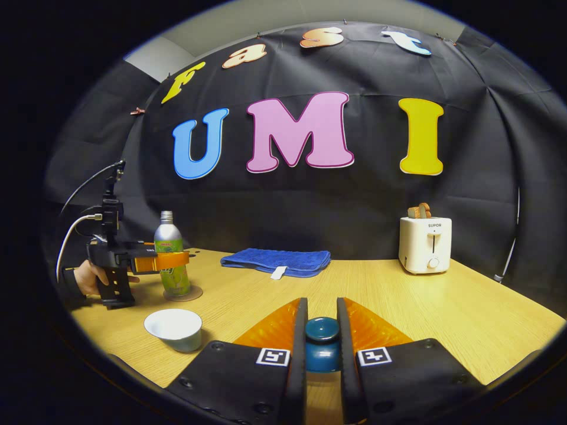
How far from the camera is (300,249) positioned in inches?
28.45

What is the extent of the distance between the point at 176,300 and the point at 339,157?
66.1 centimetres

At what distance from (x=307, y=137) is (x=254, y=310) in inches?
23.74

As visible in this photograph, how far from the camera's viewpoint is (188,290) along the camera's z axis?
0.38m

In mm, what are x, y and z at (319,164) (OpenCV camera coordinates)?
(117, -187, 620)

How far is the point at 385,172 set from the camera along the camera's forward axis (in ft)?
1.80

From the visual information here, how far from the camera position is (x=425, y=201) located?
0.52 metres

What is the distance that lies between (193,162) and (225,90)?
41.1 cm

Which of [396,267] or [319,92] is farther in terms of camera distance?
[319,92]

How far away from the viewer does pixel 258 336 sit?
0.08 metres

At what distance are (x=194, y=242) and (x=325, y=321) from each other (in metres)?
0.95

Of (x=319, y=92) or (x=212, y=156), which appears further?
(x=212, y=156)

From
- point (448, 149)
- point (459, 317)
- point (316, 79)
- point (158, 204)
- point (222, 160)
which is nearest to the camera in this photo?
point (459, 317)

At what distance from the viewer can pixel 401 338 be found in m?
0.06

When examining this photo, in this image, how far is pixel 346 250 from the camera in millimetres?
658

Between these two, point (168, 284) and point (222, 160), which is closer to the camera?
point (168, 284)

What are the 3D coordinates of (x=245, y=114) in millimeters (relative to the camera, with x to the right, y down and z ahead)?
(-177, -451, 678)

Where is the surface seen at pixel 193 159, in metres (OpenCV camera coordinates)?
(-0.435, -0.277, 0.793)

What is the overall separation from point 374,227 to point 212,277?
573mm

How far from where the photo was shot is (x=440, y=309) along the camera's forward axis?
20.2 centimetres

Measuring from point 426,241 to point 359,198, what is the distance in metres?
0.29

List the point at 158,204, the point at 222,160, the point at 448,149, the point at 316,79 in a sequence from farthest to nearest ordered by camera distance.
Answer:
the point at 158,204
the point at 222,160
the point at 316,79
the point at 448,149

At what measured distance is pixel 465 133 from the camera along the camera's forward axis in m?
0.38
